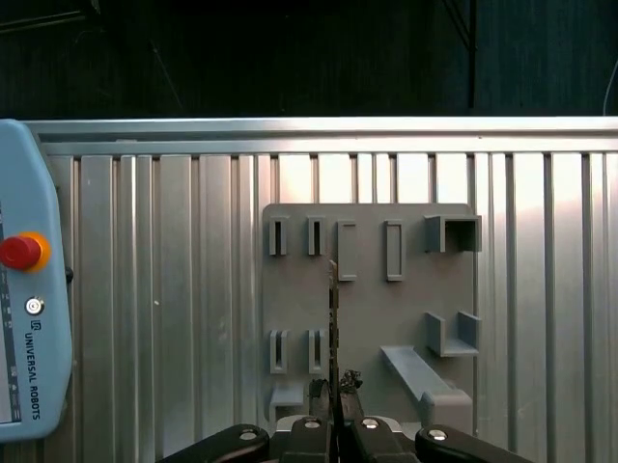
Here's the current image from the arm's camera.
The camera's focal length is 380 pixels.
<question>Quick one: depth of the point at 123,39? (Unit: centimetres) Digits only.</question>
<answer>121.6</answer>
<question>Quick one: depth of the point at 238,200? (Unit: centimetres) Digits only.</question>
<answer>38.3</answer>
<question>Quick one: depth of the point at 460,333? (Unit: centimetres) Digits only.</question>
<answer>37.1</answer>
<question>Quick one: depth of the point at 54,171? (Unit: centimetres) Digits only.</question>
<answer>37.7</answer>
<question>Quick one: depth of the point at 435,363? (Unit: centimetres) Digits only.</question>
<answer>37.8</answer>
